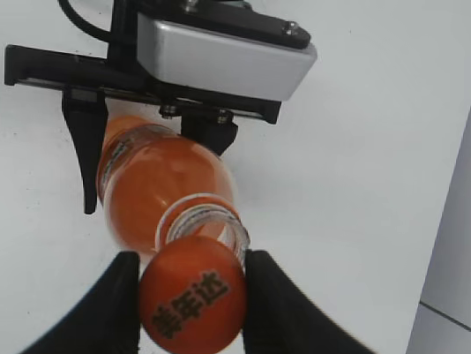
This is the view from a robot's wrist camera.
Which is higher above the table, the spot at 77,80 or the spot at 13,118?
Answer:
The spot at 77,80
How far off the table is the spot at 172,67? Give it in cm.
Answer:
18.7 cm
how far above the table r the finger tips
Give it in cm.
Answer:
25.0 cm
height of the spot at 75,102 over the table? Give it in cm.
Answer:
11.0 cm
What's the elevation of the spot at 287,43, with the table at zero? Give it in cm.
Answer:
19.5 cm
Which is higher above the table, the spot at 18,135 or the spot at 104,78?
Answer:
The spot at 104,78
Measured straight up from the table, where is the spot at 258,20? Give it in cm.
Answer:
18.9 cm
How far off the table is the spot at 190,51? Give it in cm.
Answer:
19.2 cm
